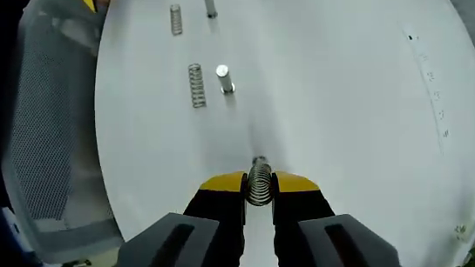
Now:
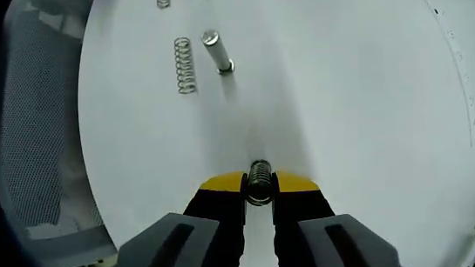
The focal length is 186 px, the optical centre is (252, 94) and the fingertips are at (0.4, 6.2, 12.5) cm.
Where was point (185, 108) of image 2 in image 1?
[194, 121]
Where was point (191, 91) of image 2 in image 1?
[201, 106]
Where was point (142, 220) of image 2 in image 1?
[148, 213]
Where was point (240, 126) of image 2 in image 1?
[238, 134]
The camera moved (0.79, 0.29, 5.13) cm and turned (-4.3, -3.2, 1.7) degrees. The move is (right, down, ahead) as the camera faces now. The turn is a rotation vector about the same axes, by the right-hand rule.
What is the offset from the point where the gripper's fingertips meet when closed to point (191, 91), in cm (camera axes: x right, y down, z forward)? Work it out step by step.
Match in image 1: (201, 106)
Lens distortion: small
Corrected for the turn = (201, 106) rotated by (4.3, 3.2, -1.7) degrees = (212, 93)
Shift in x = 212 - 191 = 21 px
Pixels from centre = 212 - 252 = -40 px
Depth = (focal length * move right - pixels from centre * move ahead) / shift = (186 * 0.79 - (-40) * 5.13) / 21 = (146.94 - (-205.2)) / 21 = 352.14 / 21 = 16.8 cm
Right of the camera ~ -5.7 cm
Down from the camera ~ -0.3 cm
Offset = (right, down, depth) - fingertips = (-5.7, -0.3, 16.8) - (0.4, 6.2, 12.5) = (-6.1, -6.5, 4.3) cm
Would closing now pinch that exact spot? no
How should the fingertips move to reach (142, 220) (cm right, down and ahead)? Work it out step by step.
Match in image 1: (148, 213)
Lens distortion: too large to triangulate
Depth ~ 13.3 cm
Right of the camera ~ -11.4 cm
Down from the camera ~ 13.2 cm
Offset = (right, down, depth) - fingertips = (-11.4, 13.2, 13.3) - (0.4, 6.2, 12.5) = (-11.8, 7.0, 0.8) cm
Would closing now pinch that exact spot? no
